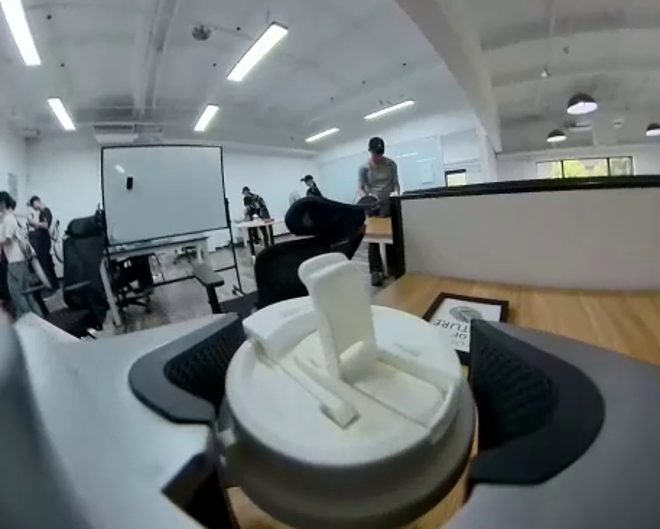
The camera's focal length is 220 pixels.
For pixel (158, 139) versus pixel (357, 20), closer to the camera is pixel (357, 20).
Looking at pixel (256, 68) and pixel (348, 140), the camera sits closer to pixel (256, 68).
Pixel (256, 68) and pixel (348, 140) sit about 3.4 m from each other.
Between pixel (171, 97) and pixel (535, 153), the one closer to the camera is pixel (171, 97).
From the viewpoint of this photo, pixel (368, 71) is 3.4 m away.
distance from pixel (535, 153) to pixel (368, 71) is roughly 5.4 m
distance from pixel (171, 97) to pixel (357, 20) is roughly 4.0 m
